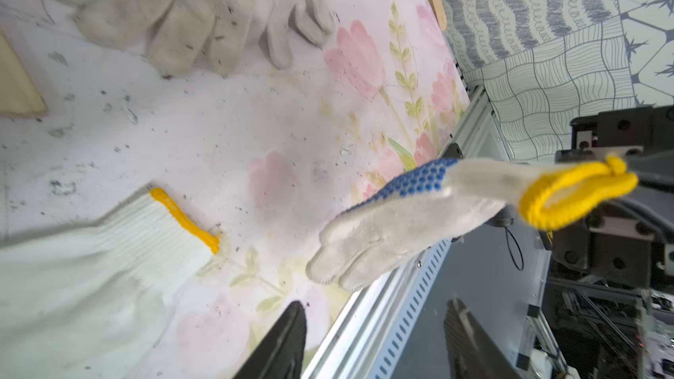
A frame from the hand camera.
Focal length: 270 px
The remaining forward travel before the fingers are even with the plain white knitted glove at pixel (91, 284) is 7 cm.
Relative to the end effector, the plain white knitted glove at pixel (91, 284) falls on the left.
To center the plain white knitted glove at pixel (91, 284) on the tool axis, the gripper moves 20 cm to the left and 7 cm down.
